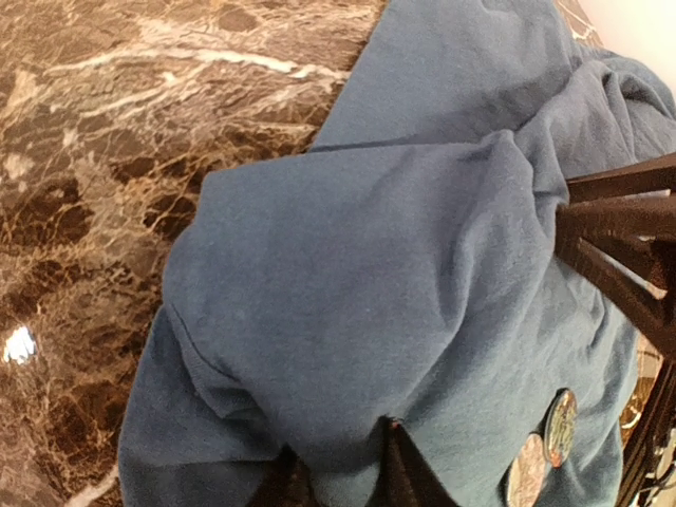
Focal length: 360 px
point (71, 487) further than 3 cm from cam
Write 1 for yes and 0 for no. 1
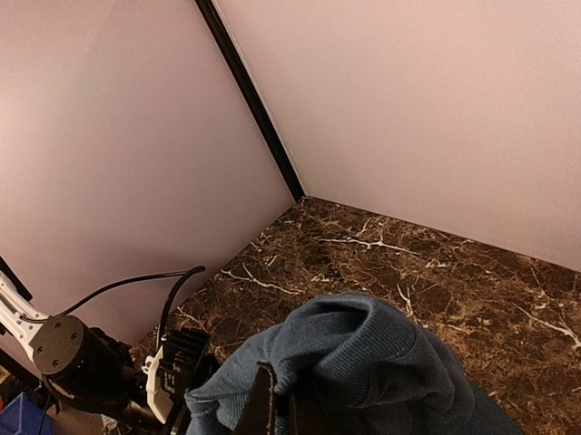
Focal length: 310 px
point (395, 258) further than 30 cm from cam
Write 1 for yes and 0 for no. 1
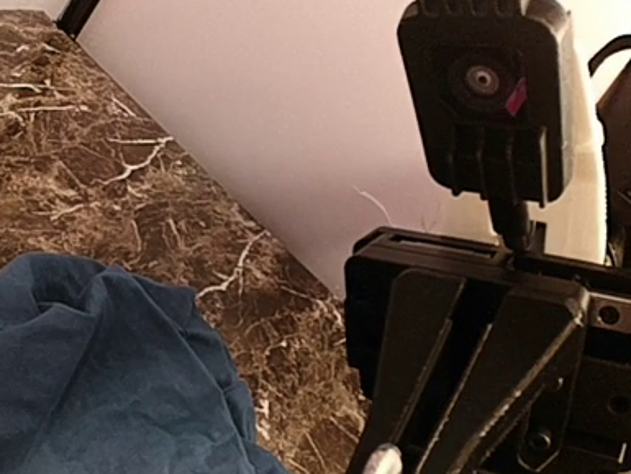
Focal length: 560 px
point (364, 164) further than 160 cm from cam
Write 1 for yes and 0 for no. 0
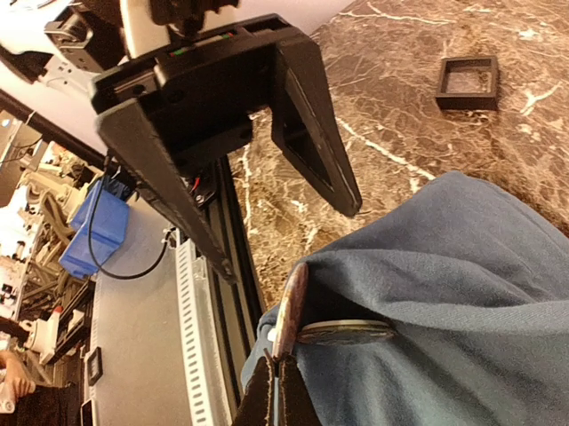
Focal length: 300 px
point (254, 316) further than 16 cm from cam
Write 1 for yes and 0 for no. 1
